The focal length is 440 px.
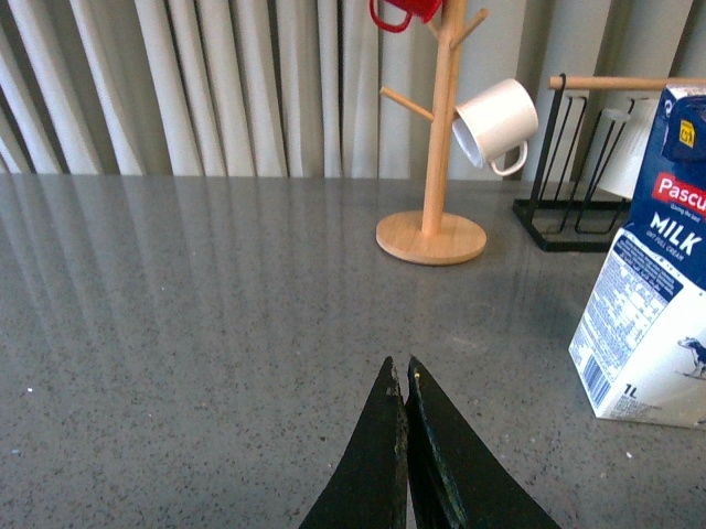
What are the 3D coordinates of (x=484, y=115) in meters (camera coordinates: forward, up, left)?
(0.428, 0.153, -0.128)

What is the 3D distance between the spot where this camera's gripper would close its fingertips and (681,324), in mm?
215

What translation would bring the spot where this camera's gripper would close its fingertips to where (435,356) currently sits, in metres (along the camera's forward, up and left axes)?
(0.244, -0.045, -0.055)

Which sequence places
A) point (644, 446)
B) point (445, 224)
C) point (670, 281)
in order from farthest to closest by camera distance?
point (445, 224) > point (644, 446) > point (670, 281)

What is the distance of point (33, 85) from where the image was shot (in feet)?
2.205

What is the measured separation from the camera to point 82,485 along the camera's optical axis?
0.801ft

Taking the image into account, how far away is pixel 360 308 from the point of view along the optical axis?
1.320 feet

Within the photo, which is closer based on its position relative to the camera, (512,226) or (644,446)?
(644,446)

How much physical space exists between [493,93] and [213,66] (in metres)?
0.412

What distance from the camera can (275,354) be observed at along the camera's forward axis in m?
0.346

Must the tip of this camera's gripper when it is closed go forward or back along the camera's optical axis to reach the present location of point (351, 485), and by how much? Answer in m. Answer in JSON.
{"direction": "back", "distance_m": 0.039}

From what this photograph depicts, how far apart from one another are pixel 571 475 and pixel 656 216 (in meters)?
0.163

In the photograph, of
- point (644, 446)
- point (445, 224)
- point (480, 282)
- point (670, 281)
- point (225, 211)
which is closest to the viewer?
point (670, 281)

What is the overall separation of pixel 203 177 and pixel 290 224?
0.803 ft

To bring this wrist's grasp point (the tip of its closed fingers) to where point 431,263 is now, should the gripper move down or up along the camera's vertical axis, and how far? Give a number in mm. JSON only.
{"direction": "up", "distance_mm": 29}

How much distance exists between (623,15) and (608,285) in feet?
1.726

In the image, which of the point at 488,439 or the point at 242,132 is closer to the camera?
the point at 488,439

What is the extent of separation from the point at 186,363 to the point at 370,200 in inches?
15.34

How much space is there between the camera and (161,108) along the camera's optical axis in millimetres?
672

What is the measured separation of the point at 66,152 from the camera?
2.337 feet

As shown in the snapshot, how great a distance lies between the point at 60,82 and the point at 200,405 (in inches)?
24.24

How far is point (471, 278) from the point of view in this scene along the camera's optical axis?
0.451m

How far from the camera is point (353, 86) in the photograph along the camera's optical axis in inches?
25.23

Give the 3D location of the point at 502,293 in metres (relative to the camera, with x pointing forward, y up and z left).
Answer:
(0.426, -0.021, -0.145)

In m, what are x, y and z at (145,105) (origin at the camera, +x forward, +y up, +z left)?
(0.691, 0.263, 0.329)

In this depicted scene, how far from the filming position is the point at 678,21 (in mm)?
587
